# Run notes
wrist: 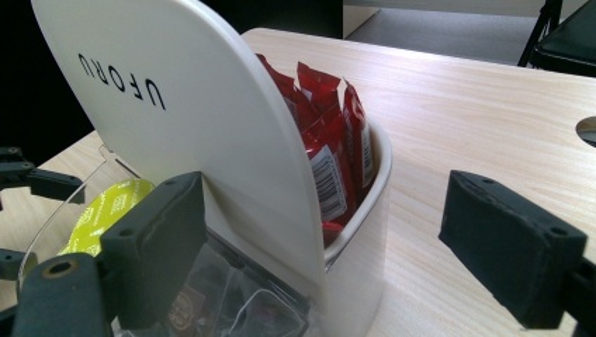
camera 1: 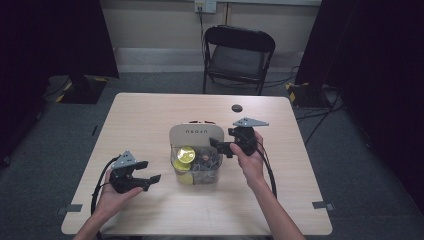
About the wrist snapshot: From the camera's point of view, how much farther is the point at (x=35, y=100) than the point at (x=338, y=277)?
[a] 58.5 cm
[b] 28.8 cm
[a]
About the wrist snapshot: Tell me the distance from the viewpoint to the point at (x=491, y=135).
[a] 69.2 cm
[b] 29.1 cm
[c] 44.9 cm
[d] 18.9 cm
[b]
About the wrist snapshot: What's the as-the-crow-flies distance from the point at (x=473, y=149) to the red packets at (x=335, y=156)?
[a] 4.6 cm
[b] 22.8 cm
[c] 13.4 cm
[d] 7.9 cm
[b]
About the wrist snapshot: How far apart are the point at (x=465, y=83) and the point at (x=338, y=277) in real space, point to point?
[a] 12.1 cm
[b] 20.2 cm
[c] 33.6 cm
[c]
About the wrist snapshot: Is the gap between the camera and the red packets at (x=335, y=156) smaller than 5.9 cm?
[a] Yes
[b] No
[b]
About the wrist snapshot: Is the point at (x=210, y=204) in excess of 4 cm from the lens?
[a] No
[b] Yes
[b]
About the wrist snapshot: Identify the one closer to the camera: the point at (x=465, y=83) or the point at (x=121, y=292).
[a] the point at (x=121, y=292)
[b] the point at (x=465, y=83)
[a]
